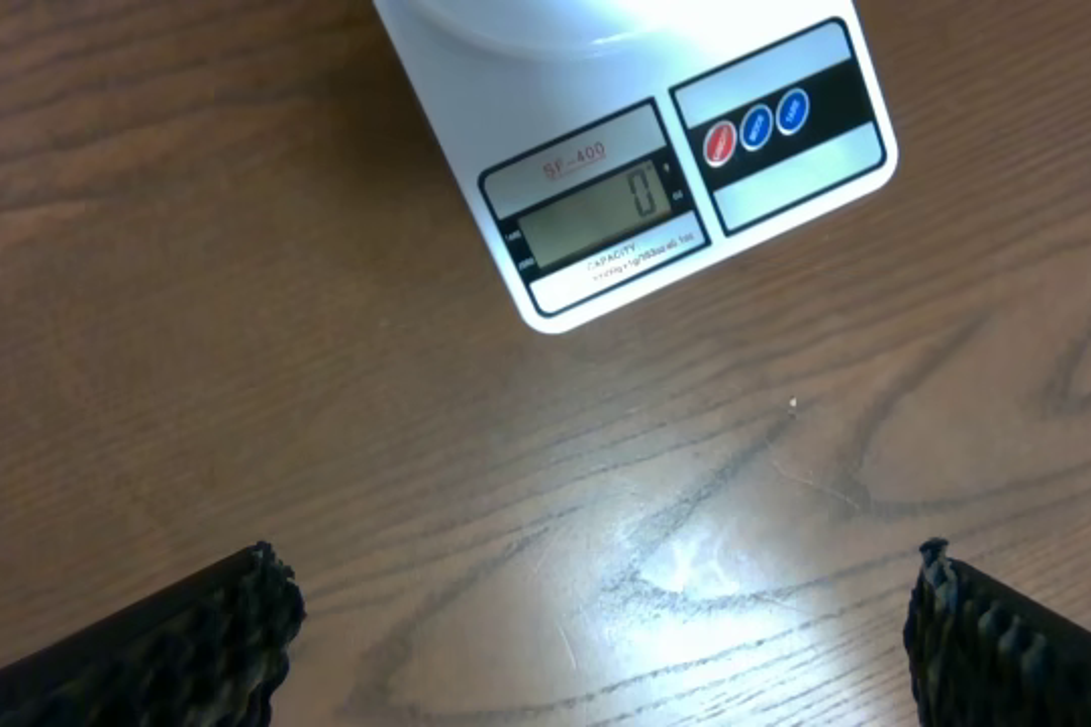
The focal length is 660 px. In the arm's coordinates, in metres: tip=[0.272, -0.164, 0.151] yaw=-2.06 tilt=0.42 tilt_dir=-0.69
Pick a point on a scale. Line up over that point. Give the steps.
Scale: at (657, 128)
Where the gripper would land: (568, 432)
Error right in the picture: about 0.029 m
Error up in the picture: about 0.109 m
Picture right, in the arm's axes = (cos(yaw), sin(yaw)) = (cos(-2.06), sin(-2.06)) = (-0.470, -0.883)
Picture up, in the arm's axes = (-sin(yaw), cos(yaw)) = (0.883, -0.470)
Move = error right * picture right + error up * picture up = 0.029 * (-0.470, -0.883) + 0.109 * (0.883, -0.470) = (0.083, -0.077) m
Target = tip + move = (0.272, -0.164) + (0.083, -0.077) = (0.355, -0.241) m
Length of the move = sqrt(0.083^2 + (-0.077)^2) = 0.113 m
Lined up before moving (within 0.02 m)? 0.113 >= 0.02, so no
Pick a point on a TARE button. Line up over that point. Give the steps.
TARE button: at (792, 108)
Where the gripper would land: (568, 432)
Error right in the picture: about 0.077 m
Error up in the picture: about 0.119 m
Picture right, in the arm's axes = (cos(yaw), sin(yaw)) = (cos(-2.06), sin(-2.06)) = (-0.470, -0.883)
Picture up, in the arm's axes = (-sin(yaw), cos(yaw)) = (0.883, -0.470)
Move = error right * picture right + error up * picture up = 0.077 * (-0.470, -0.883) + 0.119 * (0.883, -0.470) = (0.069, -0.124) m
Target = tip + move = (0.272, -0.164) + (0.069, -0.124) = (0.341, -0.288) m
Length of the move = sqrt(0.069^2 + (-0.124)^2) = 0.142 m
Lined up before moving (within 0.02 m)? 0.142 >= 0.02, so no
